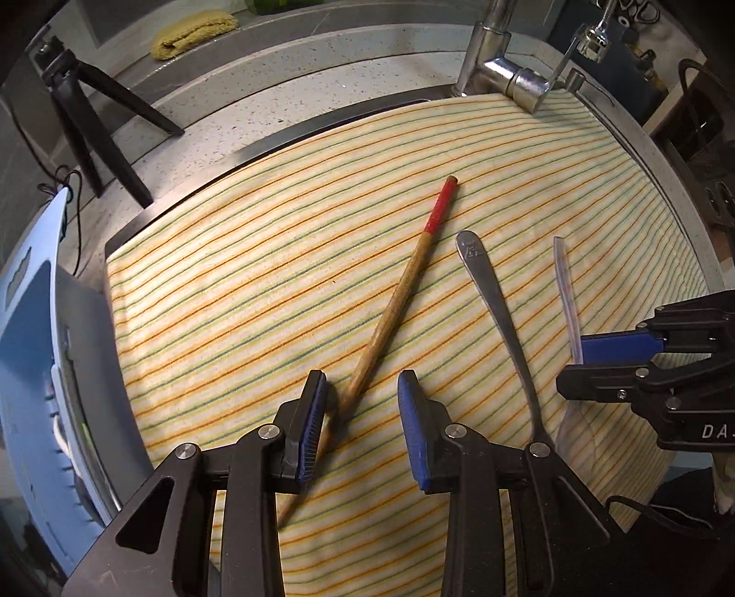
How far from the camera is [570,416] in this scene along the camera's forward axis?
0.122 m

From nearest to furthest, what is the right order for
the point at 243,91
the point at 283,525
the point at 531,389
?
the point at 283,525, the point at 531,389, the point at 243,91

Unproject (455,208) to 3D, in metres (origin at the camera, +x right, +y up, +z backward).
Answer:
(0.054, 0.057, -0.153)

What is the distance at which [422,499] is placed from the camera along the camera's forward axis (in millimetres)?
113

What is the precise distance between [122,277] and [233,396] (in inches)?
4.41

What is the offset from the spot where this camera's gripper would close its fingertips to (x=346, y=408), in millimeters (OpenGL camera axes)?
(-7, -13, 6)

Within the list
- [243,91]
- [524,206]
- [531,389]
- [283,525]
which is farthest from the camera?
[243,91]

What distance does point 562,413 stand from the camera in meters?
0.123

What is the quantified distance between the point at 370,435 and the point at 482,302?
0.286 feet

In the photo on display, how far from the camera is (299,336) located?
0.434 feet

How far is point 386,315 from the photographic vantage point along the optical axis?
0.134m

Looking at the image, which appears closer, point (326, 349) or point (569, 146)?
point (326, 349)

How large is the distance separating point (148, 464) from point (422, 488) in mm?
149

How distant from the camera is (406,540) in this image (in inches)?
4.16

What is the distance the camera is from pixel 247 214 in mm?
149

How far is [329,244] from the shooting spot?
0.145m

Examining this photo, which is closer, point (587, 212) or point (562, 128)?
point (587, 212)

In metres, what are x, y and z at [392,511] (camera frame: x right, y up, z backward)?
(0.015, -0.101, -0.111)

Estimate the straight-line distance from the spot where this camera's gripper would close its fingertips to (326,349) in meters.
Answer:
0.022

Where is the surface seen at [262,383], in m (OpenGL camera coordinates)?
(-0.048, -0.037, -0.126)

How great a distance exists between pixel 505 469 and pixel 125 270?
0.722 ft

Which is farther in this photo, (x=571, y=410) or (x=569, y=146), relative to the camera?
(x=569, y=146)

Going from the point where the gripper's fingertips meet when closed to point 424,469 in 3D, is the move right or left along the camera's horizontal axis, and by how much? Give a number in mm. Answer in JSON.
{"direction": "right", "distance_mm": 18}

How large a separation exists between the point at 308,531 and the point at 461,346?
0.403ft

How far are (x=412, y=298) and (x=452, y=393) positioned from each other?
5.1 centimetres

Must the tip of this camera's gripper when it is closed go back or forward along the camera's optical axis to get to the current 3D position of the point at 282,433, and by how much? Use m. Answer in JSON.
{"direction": "back", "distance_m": 0.051}

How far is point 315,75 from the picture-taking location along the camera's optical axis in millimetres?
243
